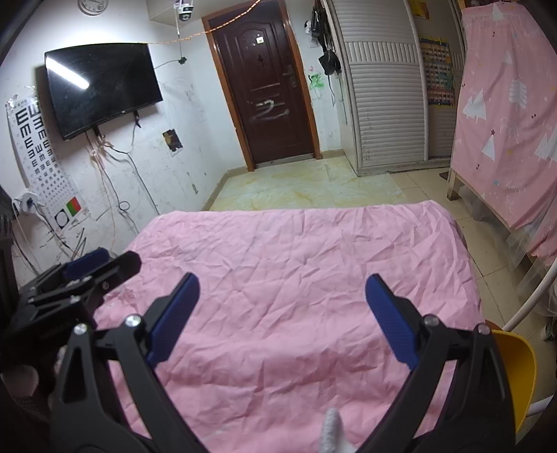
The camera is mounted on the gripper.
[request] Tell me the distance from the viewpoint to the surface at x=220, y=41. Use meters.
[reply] 1.70 m or so.
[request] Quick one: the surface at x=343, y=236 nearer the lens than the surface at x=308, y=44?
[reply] Yes.
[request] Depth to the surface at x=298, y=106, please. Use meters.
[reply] It's about 2.14 m away.
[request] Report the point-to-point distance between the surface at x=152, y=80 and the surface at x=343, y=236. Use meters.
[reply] Approximately 1.76 m.
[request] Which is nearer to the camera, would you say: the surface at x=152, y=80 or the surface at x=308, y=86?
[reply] The closer one is the surface at x=152, y=80.
